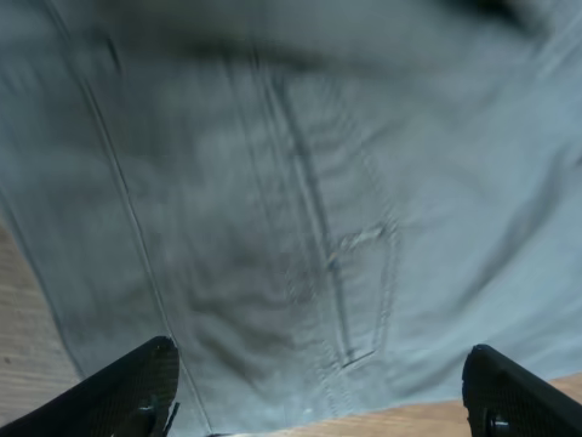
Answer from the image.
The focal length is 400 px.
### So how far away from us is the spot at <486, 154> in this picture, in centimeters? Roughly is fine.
Close to 17 cm.

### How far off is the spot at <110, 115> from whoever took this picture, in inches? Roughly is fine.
Its depth is about 6 in.

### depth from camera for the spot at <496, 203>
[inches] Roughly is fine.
Depth: 7 in.

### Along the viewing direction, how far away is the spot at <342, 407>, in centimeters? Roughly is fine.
It's 20 cm away.

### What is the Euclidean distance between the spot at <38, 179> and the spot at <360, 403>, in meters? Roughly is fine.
They're about 0.18 m apart.

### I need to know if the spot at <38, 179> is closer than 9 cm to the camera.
No.

